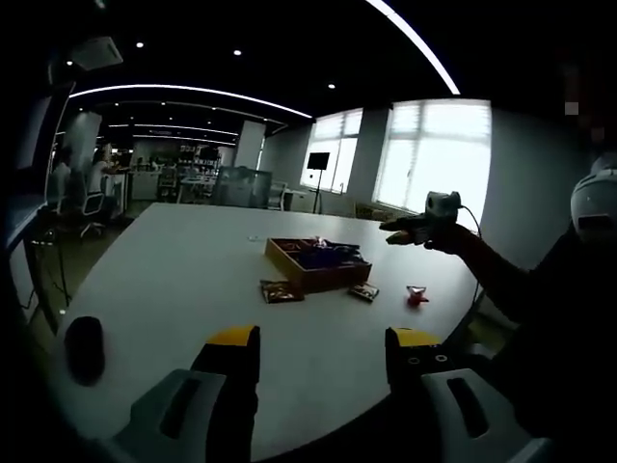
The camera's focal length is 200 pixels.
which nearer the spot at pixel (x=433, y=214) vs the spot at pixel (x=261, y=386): The spot at pixel (x=261, y=386)
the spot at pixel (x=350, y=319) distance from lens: 12.9 in
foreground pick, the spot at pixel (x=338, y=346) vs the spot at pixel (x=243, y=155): The spot at pixel (x=338, y=346)
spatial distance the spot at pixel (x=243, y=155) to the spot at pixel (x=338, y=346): 226.7 in
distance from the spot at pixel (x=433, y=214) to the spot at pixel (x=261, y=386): 17.4 in
